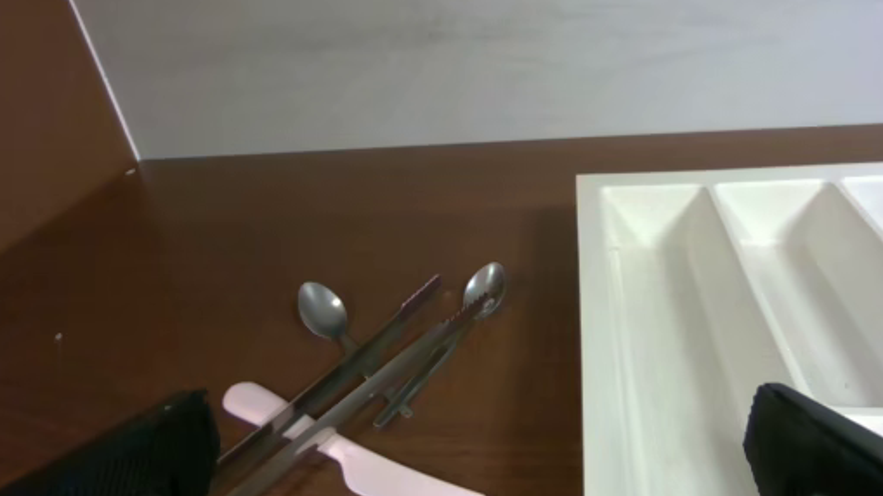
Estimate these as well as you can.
what correction lines the end effector up with the pale pink plastic knife? horizontal and vertical
Measure in meters. Roughly is fine. Answer in JSON. Positive means right and up.
Answer:
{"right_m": -0.05, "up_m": -0.16}
how far till the fingertips are even with the pale pink plastic knife
Measure in meters. Roughly is fine. Answer in JSON.
Answer:
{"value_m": 0.12}
